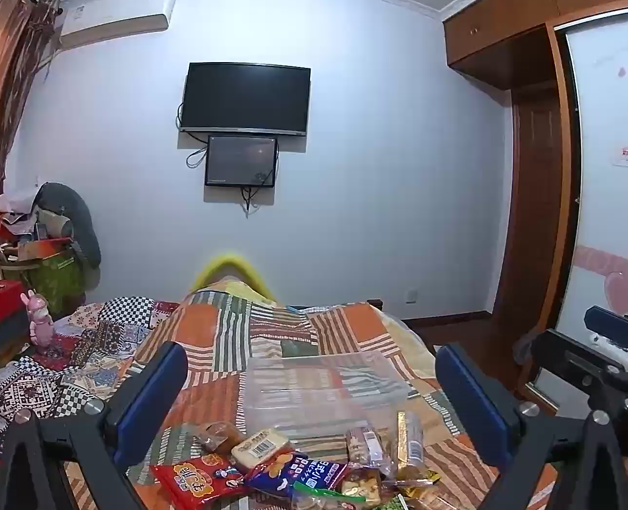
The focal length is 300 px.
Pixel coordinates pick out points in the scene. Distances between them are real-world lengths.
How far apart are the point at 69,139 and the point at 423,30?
2574 mm

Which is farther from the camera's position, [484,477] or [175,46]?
[175,46]

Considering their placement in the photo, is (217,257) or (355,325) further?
(217,257)

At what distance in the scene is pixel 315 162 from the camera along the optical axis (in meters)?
1.722

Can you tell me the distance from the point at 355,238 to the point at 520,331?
5.010ft

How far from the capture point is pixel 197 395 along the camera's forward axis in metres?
0.486

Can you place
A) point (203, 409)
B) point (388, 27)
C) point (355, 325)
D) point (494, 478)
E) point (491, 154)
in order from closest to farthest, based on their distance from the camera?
point (494, 478), point (203, 409), point (355, 325), point (388, 27), point (491, 154)

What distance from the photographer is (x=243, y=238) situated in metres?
1.717

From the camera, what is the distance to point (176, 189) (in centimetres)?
156.6

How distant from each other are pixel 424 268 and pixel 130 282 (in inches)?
78.52

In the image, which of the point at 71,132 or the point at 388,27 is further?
the point at 388,27

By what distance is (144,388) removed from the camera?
0.081 metres

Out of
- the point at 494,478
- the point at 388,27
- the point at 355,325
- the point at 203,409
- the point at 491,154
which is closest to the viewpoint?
the point at 494,478

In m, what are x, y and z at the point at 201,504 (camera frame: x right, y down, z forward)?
(-0.128, 0.283, 0.230)

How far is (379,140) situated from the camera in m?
1.780

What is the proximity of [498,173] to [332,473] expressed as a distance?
98.76 inches

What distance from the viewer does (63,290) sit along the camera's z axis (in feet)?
3.925

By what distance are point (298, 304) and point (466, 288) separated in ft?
4.546

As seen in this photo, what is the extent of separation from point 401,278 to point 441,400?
1.620 metres

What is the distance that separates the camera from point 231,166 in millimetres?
1546

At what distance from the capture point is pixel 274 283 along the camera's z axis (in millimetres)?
1822

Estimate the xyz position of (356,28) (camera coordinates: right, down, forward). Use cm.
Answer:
(29.0, -152.8, 157.2)

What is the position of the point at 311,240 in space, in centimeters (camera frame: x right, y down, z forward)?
(-1.6, -8.9, 181.9)
